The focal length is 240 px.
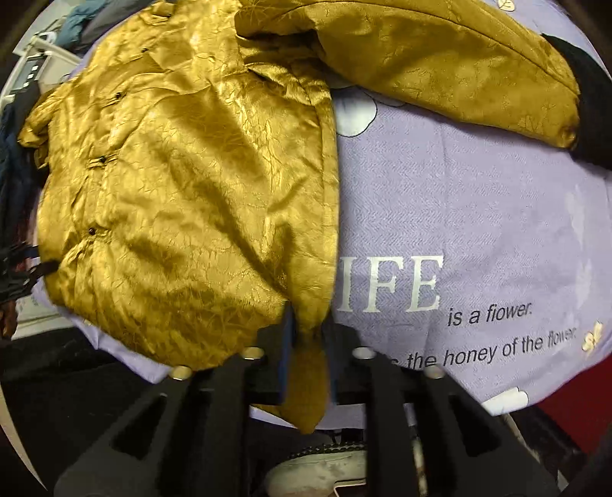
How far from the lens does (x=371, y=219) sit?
6.02 inches

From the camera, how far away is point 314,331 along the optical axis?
0.406 ft

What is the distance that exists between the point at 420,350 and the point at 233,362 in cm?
13.7

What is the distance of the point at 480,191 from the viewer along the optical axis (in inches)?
5.47

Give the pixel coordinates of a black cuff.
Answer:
[589, 95]

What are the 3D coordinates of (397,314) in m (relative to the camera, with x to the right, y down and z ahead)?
(0.064, 0.047, 0.150)

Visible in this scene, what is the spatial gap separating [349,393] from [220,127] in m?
0.177

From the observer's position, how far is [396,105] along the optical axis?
145 millimetres

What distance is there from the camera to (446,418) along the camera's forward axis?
4.5cm

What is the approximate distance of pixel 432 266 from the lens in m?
0.146

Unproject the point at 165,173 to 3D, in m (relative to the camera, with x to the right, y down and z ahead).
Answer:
(-0.115, -0.061, 0.162)

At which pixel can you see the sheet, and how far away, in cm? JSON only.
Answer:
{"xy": [459, 210], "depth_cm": 14.2}

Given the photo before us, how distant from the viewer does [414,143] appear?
14.6cm

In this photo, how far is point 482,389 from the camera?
13.7 centimetres

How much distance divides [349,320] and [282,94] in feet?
0.548

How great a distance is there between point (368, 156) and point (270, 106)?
3.05 inches
